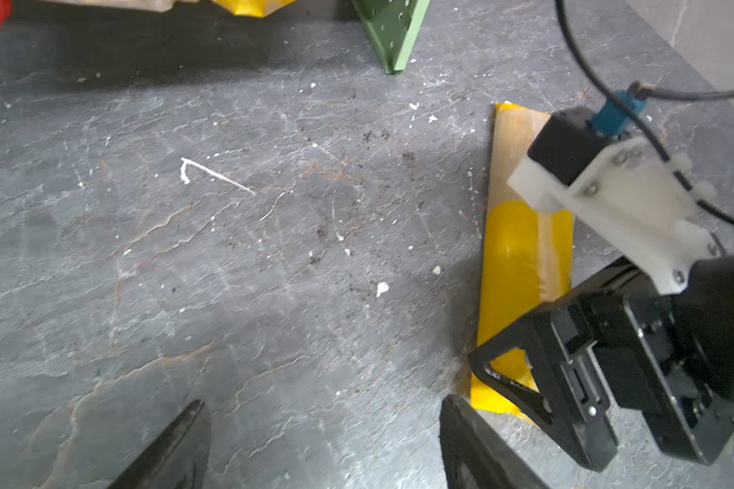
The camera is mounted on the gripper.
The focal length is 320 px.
(1) how far r the fingers from the bag near (x=522, y=265)
Solution: Approx. 21.1 cm
